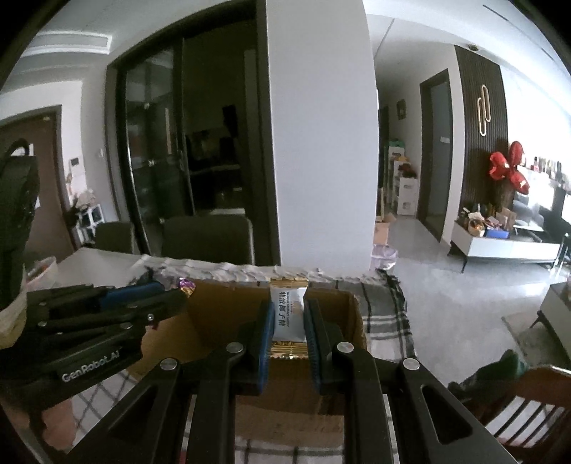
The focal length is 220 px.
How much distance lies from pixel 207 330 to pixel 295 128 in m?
1.117

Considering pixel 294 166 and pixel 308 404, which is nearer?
pixel 308 404

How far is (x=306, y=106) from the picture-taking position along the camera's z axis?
1.026 metres

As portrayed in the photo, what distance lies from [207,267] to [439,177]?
287.7 centimetres

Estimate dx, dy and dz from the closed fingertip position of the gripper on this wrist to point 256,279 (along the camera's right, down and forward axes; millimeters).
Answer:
(-83, 47, 407)

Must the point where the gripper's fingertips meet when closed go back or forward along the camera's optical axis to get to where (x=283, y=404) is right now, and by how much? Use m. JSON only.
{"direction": "forward", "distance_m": 0.109}

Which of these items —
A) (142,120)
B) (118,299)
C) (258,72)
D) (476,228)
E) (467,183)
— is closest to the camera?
(118,299)

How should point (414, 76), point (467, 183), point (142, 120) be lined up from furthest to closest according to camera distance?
point (414, 76)
point (467, 183)
point (142, 120)

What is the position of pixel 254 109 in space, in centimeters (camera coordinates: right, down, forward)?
(-21.9, -86.9, 119.4)

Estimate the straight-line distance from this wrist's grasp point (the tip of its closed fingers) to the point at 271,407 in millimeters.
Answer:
209

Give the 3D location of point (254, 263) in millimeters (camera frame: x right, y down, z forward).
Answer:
(-103, 53, 648)

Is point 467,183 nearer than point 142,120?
No

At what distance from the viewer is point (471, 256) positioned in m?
1.534

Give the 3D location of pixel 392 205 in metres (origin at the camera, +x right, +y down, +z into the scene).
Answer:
(1.642, -0.644, 3.208)

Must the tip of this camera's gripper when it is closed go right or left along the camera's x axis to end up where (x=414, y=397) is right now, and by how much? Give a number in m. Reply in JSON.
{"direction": "right", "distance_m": 0.038}

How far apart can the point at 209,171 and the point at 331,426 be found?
5.328 feet

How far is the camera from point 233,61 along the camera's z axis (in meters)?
1.096

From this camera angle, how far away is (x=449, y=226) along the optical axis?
77.78 inches

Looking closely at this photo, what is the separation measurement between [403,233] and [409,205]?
817 mm

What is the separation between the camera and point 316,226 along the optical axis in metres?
1.326

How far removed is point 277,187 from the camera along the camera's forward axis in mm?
1260

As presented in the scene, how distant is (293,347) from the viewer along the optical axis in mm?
107

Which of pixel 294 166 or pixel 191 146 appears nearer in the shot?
pixel 294 166

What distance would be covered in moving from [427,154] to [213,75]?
2876 mm

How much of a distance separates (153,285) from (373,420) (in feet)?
0.571

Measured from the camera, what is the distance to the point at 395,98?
10.076 feet

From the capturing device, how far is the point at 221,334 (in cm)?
30.2
